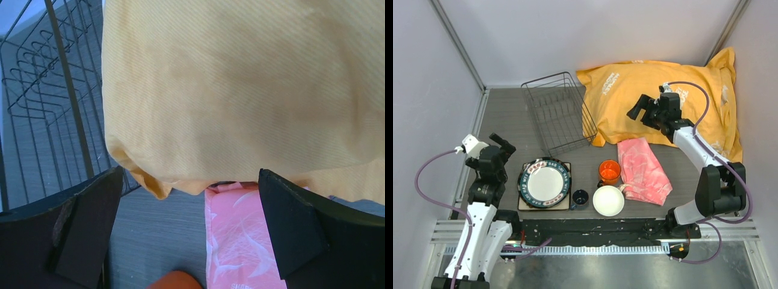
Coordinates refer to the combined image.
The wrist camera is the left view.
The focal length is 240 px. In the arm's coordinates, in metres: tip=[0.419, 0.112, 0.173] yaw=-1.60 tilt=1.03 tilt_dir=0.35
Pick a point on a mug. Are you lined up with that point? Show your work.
Mug: pixel (177, 280)
Spot straight below the gripper: (236, 167)
Gap right in the image: about -0.100 m
Gap up in the image: about -0.152 m
Image right, in the arm's axes = (cos(yaw), sin(yaw)) = (cos(-1.60), sin(-1.60)) = (-0.029, -1.000)
Image up, in the arm's axes = (-sin(yaw), cos(yaw)) = (1.000, -0.029)
Move = gap right * image right + gap up * image up = -0.100 * (-0.029, -1.000) + (-0.152) * (1.000, -0.029) = (-0.149, 0.104) m
Goal = tip + move = (0.419, 0.112) + (-0.149, 0.104) = (0.270, 0.216) m
Length of the move = sqrt((-0.149)^2 + 0.104^2) = 0.182 m
Lined up (within 0.02 m)? 0.182 >= 0.02, so no
